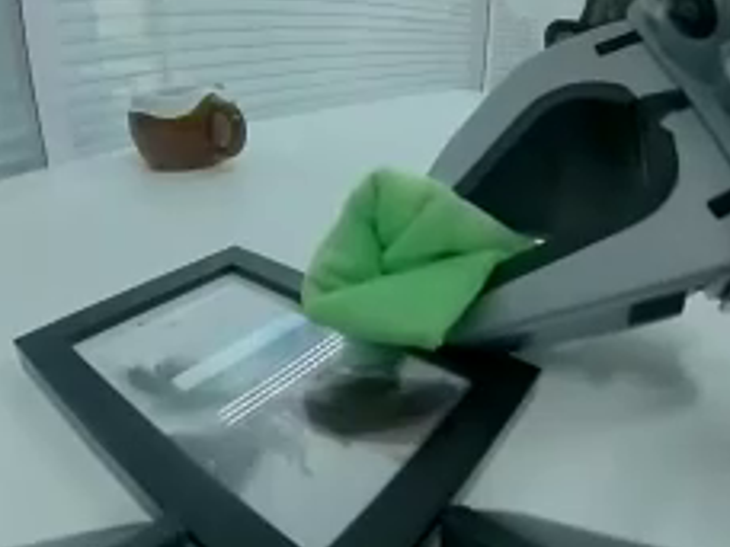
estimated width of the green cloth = 4.6 cm
